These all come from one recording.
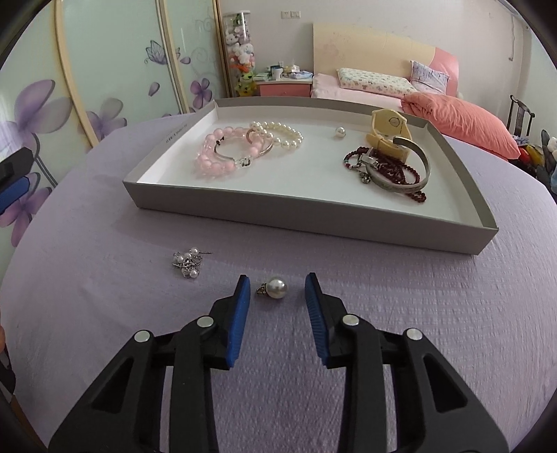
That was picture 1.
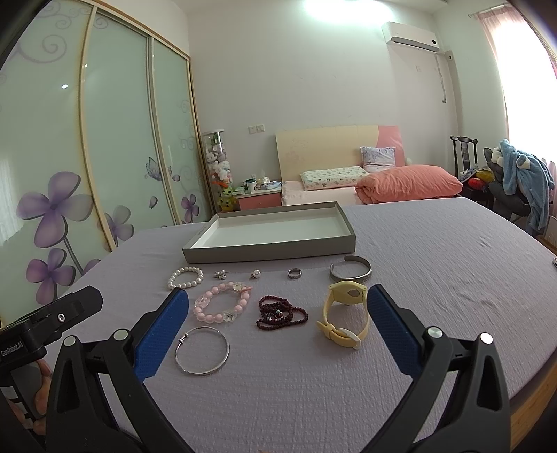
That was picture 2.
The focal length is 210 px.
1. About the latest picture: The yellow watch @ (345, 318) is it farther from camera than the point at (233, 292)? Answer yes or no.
No
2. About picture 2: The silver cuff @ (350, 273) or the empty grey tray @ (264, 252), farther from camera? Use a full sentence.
Comparing how far the silver cuff @ (350, 273) and the empty grey tray @ (264, 252) are from the camera, the farther is the empty grey tray.
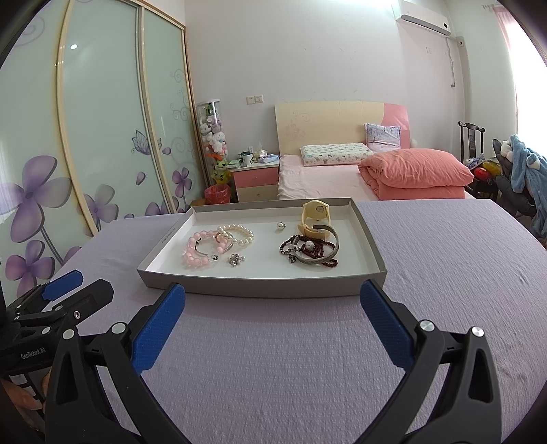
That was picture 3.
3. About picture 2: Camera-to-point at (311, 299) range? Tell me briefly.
The depth of the point at (311, 299) is 0.266 meters.
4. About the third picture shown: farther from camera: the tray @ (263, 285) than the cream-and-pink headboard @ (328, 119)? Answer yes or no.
No
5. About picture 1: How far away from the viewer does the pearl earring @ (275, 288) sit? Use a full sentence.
Seen from the camera, the pearl earring @ (275, 288) lies at a depth of 0.118 meters.
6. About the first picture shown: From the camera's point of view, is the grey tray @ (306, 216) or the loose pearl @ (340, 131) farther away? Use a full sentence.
Ranking the loose pearl @ (340, 131) and the grey tray @ (306, 216) by depth, the farther comes out as the loose pearl.
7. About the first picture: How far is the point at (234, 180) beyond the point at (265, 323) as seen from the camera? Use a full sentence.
Behind the point at (265, 323), at a greater camera distance, sits the point at (234, 180), by 0.080 meters.
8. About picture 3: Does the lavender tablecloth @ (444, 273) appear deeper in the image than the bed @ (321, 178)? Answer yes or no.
No
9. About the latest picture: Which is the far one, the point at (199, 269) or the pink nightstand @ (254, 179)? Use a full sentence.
Out of the point at (199, 269) and the pink nightstand @ (254, 179), the one further from the camera is the pink nightstand @ (254, 179).
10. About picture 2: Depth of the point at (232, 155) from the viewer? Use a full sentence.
The image puts the point at (232, 155) at a depth of 2.310 meters.
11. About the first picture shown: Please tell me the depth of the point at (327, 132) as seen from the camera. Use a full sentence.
Relative to the camera, the point at (327, 132) sits at a depth of 0.245 meters.
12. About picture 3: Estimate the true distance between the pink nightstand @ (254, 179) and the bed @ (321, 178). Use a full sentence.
A straight line from the pink nightstand @ (254, 179) to the bed @ (321, 178) would be 0.732 meters long.
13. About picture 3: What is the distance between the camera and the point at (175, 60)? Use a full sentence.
The point at (175, 60) has a depth from the camera of 1.475 meters.
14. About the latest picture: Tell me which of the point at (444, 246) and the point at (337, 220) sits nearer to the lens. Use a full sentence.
Between the point at (444, 246) and the point at (337, 220), the lens is nearest to the point at (444, 246).
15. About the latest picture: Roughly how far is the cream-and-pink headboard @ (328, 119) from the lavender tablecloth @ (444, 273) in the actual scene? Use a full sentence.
The cream-and-pink headboard @ (328, 119) and the lavender tablecloth @ (444, 273) are 2.043 meters apart.
